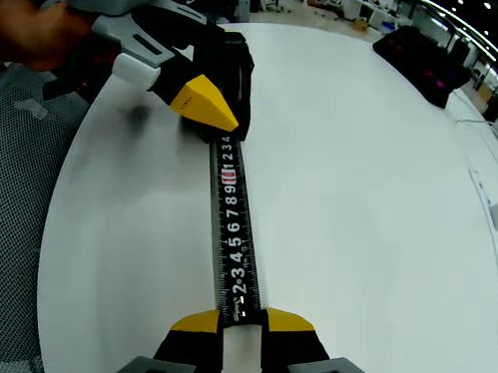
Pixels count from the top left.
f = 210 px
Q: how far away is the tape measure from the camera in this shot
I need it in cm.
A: 12.2 cm.
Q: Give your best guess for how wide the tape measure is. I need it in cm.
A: 2.3 cm.
